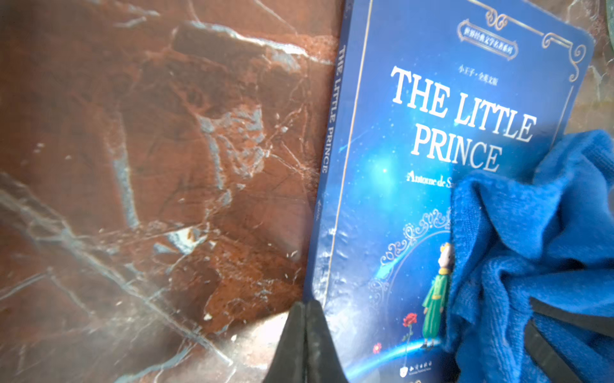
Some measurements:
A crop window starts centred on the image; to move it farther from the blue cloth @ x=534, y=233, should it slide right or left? left
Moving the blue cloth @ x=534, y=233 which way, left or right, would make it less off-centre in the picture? left
